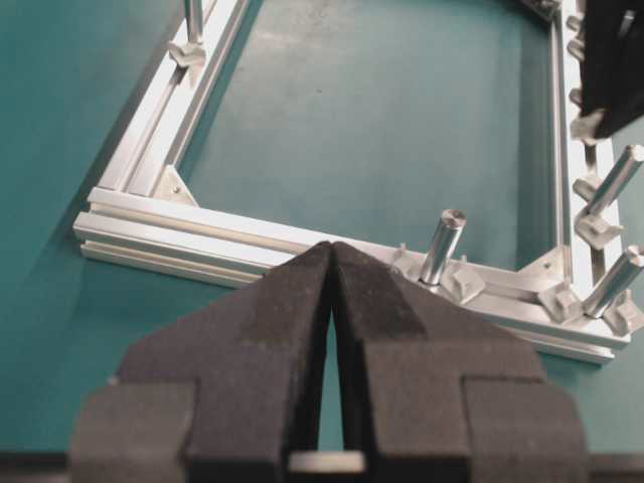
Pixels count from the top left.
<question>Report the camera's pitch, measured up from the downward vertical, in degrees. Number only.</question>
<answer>35</answer>
